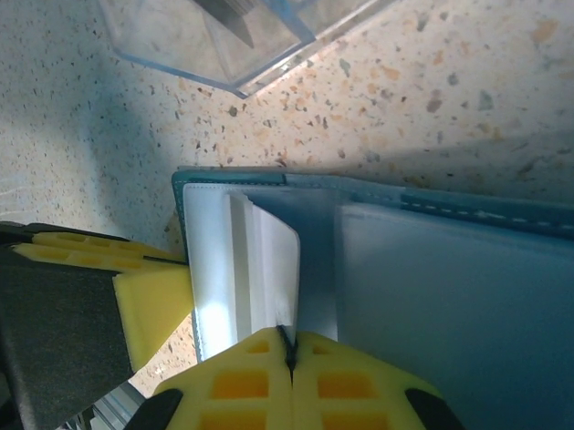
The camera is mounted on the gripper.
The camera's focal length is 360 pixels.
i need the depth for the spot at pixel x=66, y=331 It's roughly 10.9 cm from the lens.
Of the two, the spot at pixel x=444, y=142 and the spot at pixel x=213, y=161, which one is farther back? It would be the spot at pixel x=213, y=161.
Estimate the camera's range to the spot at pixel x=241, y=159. 11.8 cm or so.
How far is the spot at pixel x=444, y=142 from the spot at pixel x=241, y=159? They're about 6.4 cm apart.
